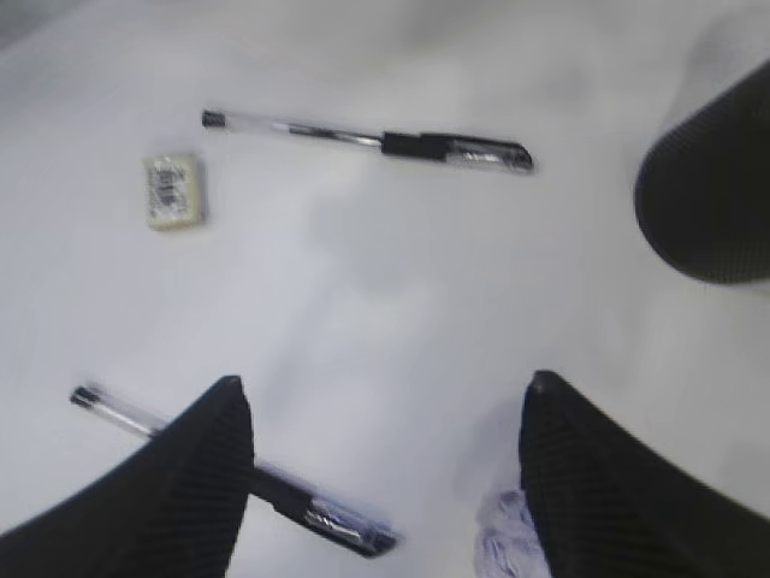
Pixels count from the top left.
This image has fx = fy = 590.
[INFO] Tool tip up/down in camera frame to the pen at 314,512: Down
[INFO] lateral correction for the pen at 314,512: Left
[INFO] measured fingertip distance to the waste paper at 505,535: 135 mm
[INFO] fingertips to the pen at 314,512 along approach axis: 82 mm
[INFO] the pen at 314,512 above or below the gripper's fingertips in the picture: Below
